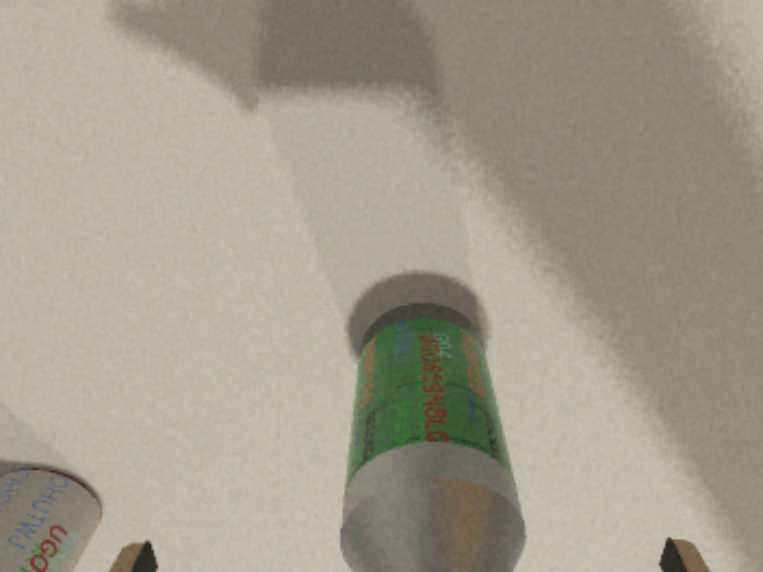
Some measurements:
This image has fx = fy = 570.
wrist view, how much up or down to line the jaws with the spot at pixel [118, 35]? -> Up 3.0 in
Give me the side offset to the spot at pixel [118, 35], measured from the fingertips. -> Left 4.6 in
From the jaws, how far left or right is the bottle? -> Right 0.3 in
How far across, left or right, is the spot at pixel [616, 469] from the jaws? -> Right 5.1 in
